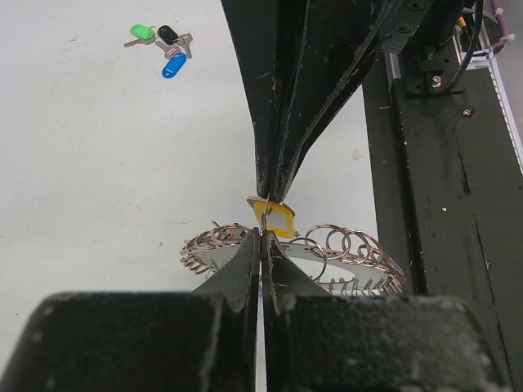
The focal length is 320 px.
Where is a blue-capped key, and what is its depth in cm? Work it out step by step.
Position in the image: (178, 59)
Edge pixels: (165, 77), (183, 53)
Size in pixels = √((183 - 165)² + (77 - 53)²) = 30 px
Actual size ≈ 4.8 cm
Distance = focal length · actual size / size in pixels = 320 · 4.8 / 30 = 51.2 cm
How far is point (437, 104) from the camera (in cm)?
39.5
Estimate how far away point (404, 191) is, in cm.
36.7
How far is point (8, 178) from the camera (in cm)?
44.2
